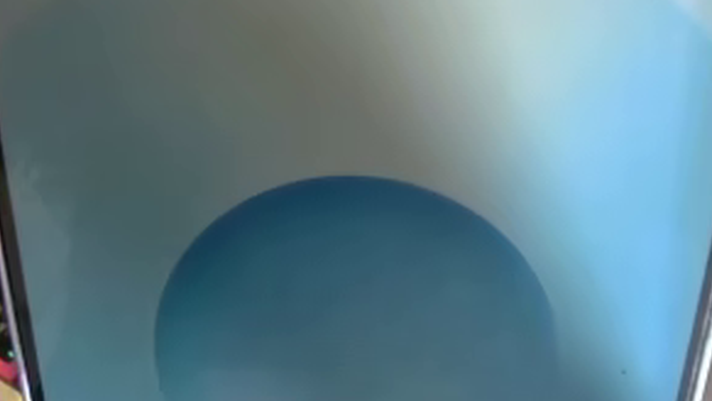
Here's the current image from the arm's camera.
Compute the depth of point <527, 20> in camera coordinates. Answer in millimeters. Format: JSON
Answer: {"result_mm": 71}
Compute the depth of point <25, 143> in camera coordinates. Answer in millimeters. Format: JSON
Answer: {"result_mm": 76}
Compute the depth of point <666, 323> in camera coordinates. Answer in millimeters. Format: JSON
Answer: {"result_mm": 79}
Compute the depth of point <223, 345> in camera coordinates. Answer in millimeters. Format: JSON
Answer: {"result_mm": 83}
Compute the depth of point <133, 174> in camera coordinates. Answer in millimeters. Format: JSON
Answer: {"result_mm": 77}
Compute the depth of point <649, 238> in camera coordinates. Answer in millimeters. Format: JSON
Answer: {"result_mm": 76}
